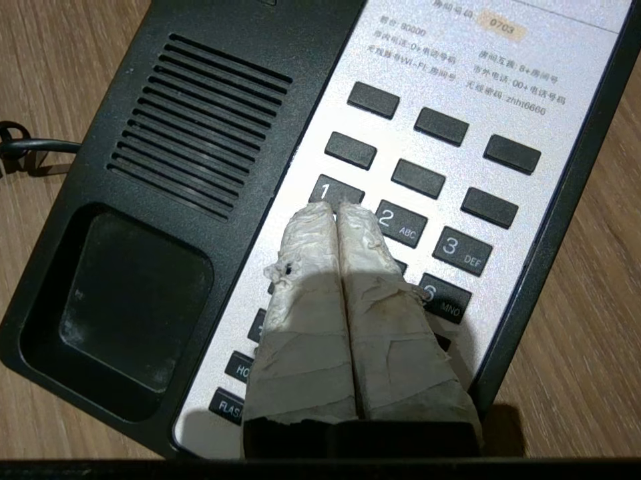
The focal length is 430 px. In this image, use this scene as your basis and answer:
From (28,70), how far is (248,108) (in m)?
0.136

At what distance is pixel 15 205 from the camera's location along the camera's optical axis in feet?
0.606

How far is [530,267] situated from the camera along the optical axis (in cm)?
12.4

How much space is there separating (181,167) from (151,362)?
66 millimetres

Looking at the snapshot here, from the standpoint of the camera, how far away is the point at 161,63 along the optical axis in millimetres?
141

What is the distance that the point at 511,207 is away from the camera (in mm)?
126

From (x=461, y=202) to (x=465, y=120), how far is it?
0.025 metres

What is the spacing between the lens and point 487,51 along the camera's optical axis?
5.27 inches

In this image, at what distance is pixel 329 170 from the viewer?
13.2 centimetres

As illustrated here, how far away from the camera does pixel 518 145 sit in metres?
0.128

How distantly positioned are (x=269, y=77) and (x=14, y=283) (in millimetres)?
139

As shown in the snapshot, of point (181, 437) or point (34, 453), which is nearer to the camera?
point (181, 437)

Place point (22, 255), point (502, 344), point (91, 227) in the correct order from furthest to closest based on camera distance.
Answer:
point (22, 255)
point (91, 227)
point (502, 344)

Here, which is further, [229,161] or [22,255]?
[22,255]

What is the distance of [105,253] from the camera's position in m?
0.145

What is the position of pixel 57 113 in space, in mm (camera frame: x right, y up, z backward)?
(-121, 58, -193)

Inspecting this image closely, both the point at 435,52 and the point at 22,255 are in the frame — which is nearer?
the point at 435,52

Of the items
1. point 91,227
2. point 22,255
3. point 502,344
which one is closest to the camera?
point 502,344

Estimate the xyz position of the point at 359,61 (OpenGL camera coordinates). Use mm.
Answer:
(12, 55, -136)

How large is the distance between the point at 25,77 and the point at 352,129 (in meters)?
0.168

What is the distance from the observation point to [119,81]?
0.141 m

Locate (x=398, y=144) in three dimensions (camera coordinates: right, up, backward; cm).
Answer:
(2.3, 2.9, -13.2)

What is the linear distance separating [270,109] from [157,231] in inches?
2.08
